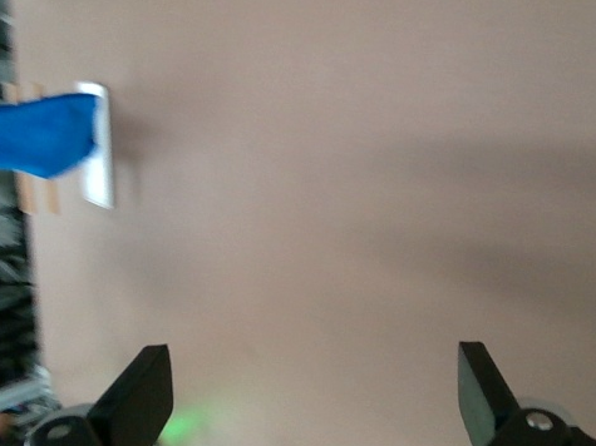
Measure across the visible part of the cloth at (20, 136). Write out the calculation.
True span ≈ 11.1 cm
Endpoints: (20, 104), (20, 171)
Span in pixels = 171 - 104 = 67 px
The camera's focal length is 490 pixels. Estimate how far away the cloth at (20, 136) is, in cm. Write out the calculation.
Distance from the camera = focal length × true span / span in pixels = 490 × 11.1 / 67 = 81.2 cm
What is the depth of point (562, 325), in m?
0.37
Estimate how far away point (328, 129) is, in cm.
52.5
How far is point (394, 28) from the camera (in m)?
0.46
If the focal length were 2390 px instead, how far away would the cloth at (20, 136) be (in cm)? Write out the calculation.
Distance from the camera = focal length × true span / span in pixels = 2390 × 11.1 / 67 = 396.0 cm
